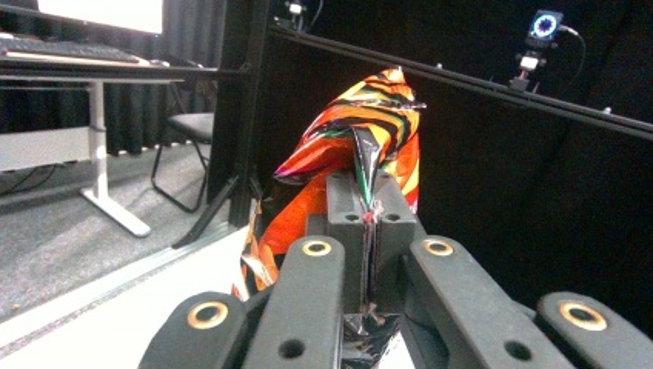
The spot at <71, 74> is at a depth of eight hundred seventy-two millimetres.
The distance between the lens and the spot at <179, 203> is one thousand eight hundred twenty millimetres.
The segment joining the spot at <553, 185> and the bag at <362, 154> has a length of one thousand two hundred fifty-two millimetres.
